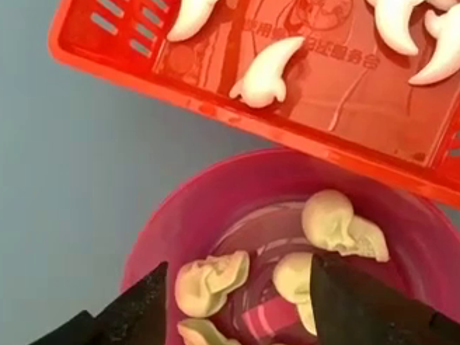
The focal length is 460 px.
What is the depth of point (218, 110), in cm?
14.8
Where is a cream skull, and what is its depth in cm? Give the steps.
Position in the image: (212, 276)
Edges: (176, 296), (247, 275)
Apparent span = √((247 − 176)² + (296 − 275)²) = 74 px
Physical span ≈ 3.0 cm
Depth = focal length × physical span / apparent span = 460 × 3.0 / 74 = 18.6 cm
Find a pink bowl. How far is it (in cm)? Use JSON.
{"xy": [230, 212], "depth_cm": 18.8}
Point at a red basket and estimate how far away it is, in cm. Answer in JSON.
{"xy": [445, 138], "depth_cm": 17.2}
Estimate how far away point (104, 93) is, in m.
0.225
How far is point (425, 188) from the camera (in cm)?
12.9
